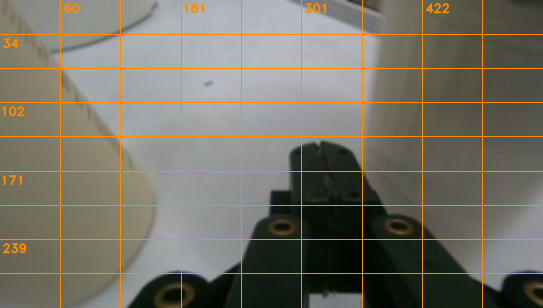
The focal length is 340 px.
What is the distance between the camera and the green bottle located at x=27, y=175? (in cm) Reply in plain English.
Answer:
Maybe 10.6cm.
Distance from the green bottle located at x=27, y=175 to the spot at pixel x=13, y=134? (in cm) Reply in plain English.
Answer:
The distance is about 1.4cm.
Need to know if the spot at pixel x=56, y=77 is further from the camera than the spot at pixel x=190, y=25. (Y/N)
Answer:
N.
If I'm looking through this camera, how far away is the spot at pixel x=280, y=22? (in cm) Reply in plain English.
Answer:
Roughly 25.3cm from the viewpoint.
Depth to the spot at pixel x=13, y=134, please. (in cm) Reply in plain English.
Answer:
Roughly 9.9cm from the viewpoint.
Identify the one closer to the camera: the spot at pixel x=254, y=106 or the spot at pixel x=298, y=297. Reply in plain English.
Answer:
It looks like the spot at pixel x=298, y=297 is nearer.
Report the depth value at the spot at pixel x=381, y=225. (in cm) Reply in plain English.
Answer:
7.0cm from the camera.
